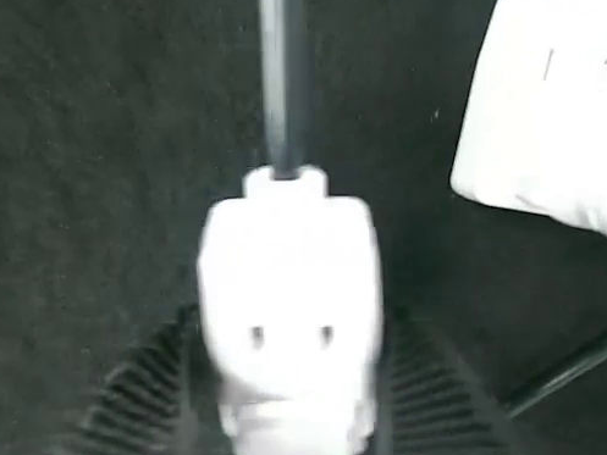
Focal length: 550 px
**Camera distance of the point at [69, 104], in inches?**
5.4 inches

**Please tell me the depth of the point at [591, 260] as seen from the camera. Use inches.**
5.7 inches

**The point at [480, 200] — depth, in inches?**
5.4 inches

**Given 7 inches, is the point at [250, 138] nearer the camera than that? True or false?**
True

